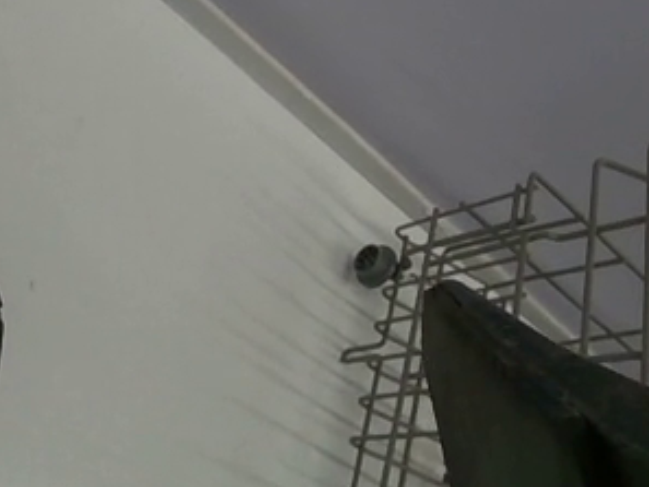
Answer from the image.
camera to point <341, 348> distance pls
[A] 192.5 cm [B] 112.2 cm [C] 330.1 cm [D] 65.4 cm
[D]

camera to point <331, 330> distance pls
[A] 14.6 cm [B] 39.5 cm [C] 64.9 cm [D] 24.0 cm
[C]

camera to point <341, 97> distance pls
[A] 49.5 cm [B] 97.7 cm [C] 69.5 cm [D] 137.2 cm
[C]

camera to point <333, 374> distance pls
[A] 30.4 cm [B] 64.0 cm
[B]

